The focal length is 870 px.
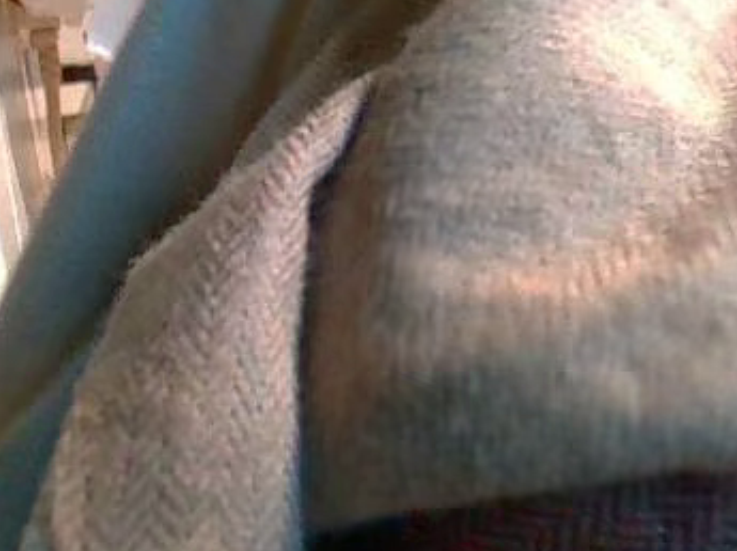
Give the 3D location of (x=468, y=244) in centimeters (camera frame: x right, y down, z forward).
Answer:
(0.7, -0.2, 5.9)

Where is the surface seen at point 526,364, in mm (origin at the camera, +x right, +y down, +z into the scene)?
(10, 6, 57)

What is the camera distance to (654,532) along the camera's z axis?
6.1 centimetres

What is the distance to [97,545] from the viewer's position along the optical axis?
61 mm

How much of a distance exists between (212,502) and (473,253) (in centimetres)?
2.5

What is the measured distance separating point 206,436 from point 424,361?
0.016m

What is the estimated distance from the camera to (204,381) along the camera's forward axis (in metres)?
0.060

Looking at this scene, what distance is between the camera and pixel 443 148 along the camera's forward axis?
0.060 meters

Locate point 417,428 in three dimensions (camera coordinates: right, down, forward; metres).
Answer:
(0.003, 0.010, 0.058)

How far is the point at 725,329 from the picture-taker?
0.060 m

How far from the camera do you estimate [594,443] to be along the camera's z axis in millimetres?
58

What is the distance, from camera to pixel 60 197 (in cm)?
8.6

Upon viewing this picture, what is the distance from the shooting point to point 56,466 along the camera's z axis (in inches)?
2.52

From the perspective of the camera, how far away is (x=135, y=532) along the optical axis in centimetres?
6.1
